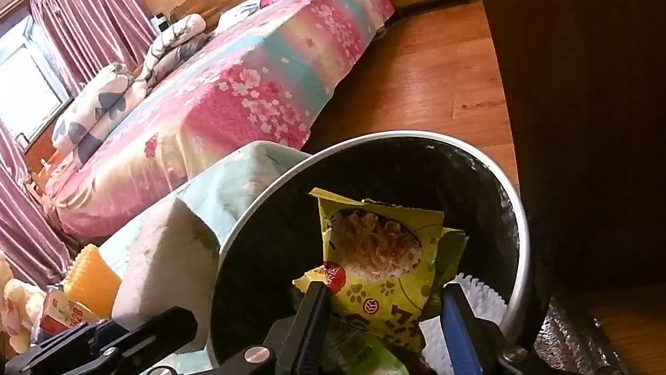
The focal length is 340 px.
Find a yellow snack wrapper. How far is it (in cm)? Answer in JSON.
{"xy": [378, 249], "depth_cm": 11.4}
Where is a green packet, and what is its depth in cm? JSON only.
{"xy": [351, 350], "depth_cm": 21.0}
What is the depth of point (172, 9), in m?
2.222
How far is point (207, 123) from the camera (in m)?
0.675
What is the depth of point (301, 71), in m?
0.972
